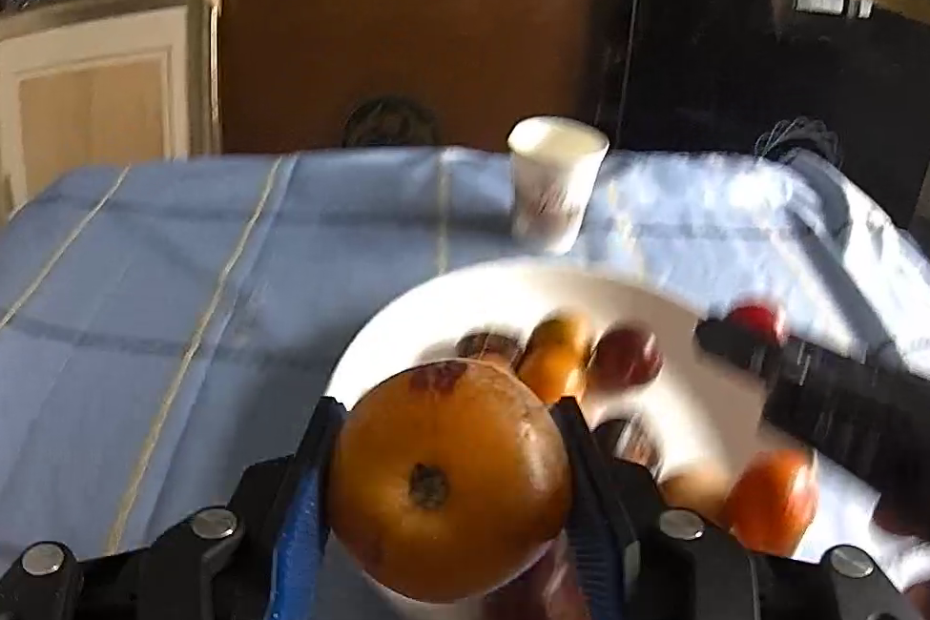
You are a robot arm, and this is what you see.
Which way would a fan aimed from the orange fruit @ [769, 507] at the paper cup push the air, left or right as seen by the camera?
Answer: left
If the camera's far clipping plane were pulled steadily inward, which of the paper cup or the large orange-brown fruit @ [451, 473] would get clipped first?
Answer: the paper cup
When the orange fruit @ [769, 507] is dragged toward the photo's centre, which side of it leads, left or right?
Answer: left
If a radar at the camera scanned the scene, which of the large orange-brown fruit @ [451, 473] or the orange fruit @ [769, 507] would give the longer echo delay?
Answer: the orange fruit
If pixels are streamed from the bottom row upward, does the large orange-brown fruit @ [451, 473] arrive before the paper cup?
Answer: yes
